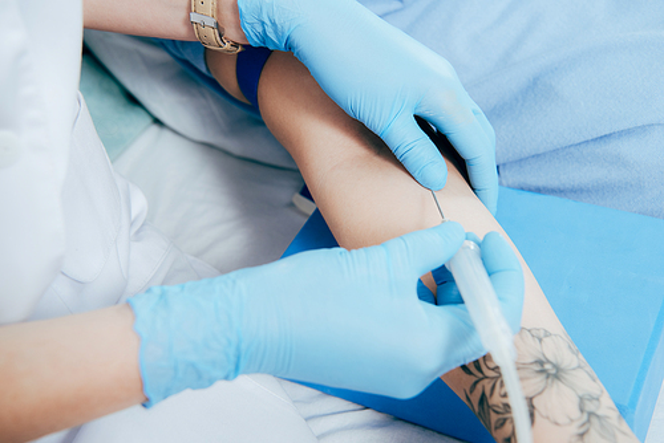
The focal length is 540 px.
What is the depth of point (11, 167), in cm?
28.3
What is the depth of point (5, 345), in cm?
25.3
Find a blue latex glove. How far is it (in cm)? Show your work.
Pixel: (316, 320)
Opposite edges: (141, 341), (521, 296)
Span in pixels = sqrt((521 - 141)^2 + (341 - 296)^2) = 383 px
Physical span ≈ 19.9 cm
Distance from the camera = focal length * physical span / span in pixels = 540 * 19.9 / 383 = 28.1 cm
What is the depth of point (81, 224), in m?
0.35
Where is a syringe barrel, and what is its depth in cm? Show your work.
Pixel: (481, 300)
Opposite edges: (461, 246), (511, 360)
Span in pixels = sqrt((511 - 461)^2 + (360 - 246)^2) = 124 px
Physical span ≈ 6.0 cm
Distance from the camera = focal length * physical span / span in pixels = 540 * 6.0 / 124 = 26.1 cm
